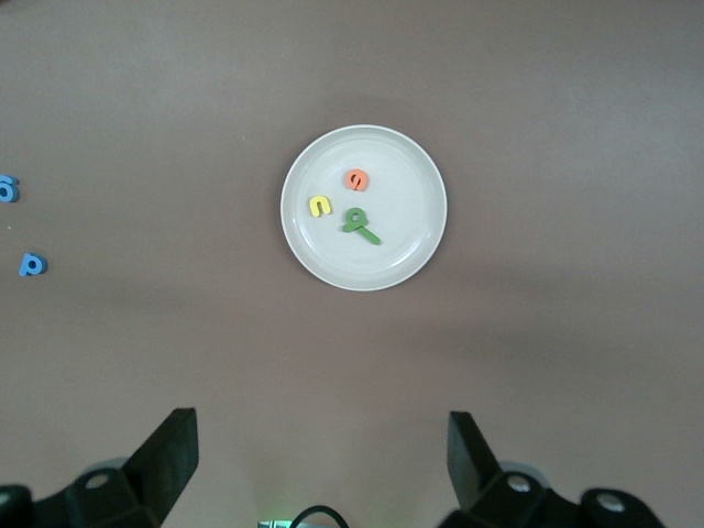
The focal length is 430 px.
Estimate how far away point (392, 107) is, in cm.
50.1
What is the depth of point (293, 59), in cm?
49.0
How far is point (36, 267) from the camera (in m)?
0.547
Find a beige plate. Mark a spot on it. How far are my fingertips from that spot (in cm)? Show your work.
Where the fingertips would meet: at (326, 420), depth ≈ 16.4 cm
Beige plate: at (407, 237), depth ≈ 53.4 cm
Ahead = object depth − fingertip depth = 53.4 − 16.4 = 37.0 cm
Right of the fingertips ≈ 7.7 cm
Down from the fingertips ≈ -9.6 cm
Total distance = √(ahead² + right² + down²) = √(37.0² + 7.7² + (-9.6)²) = 39.0 cm
